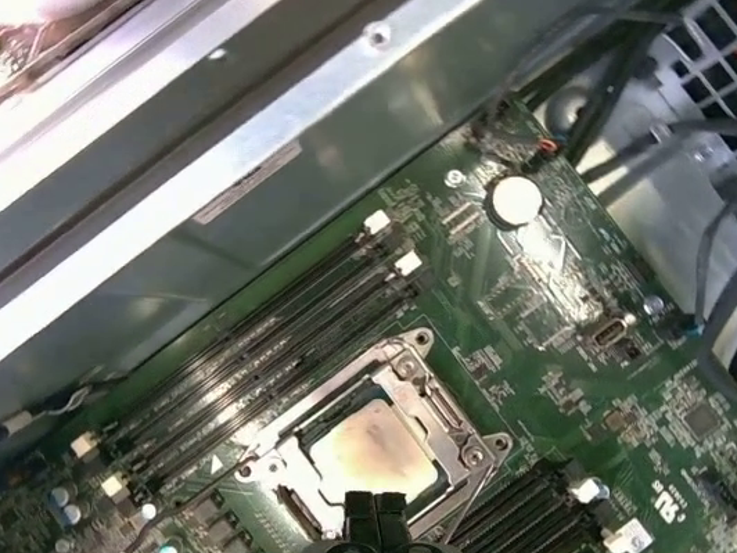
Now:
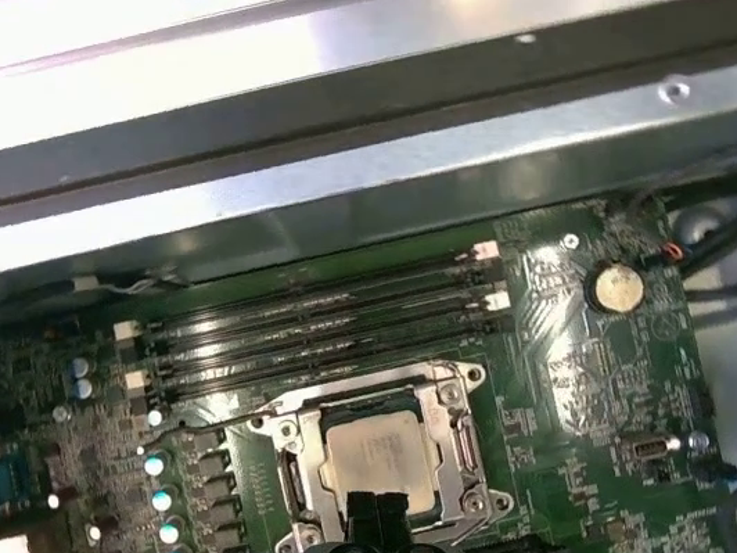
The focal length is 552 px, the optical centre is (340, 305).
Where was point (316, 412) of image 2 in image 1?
[293, 438]
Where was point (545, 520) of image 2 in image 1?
[547, 441]
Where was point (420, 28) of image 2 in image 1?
hidden
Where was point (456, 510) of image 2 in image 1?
[460, 470]
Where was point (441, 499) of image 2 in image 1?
[442, 466]
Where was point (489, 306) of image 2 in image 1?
[403, 272]
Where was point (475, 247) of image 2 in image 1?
[366, 223]
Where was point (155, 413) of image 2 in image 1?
[148, 506]
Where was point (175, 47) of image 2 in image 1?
[22, 162]
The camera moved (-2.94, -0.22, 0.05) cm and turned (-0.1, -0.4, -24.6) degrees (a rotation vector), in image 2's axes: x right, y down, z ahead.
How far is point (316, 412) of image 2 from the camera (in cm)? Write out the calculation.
Match in image 1: (293, 438)
Lens distortion: small
Corrected for the turn = (293, 438) rotated by (0.1, 0.4, 24.6) degrees = (246, 406)
Shift in x = 246 - 316 = -70 px
Pixels from centre = 246 - 340 = -94 px
Depth = (focal length * move right - pixels from centre * move ahead) / shift = (552 * (-2.94) - (-94) * 0.05) / (-70) = (-1622.88 - (-4.7)) / (-70) = -1618.18 / (-70) = 23.1 cm
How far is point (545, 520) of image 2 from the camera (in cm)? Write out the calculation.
Match in image 1: (547, 441)
Lens distortion: small
Corrected for the turn = (547, 441) rotated by (0.1, 0.4, 24.6) degrees = (476, 515)
Shift in x = 476 - 545 = -69 px
Pixels from centre = 476 - 340 = 136 px
Depth = (focal length * move right - pixels from centre * move ahead) / shift = (552 * (-2.94) - 136 * 0.05) / (-69) = (-1622.88 - 6.8) / (-69) = -1629.68 / (-69) = 23.6 cm
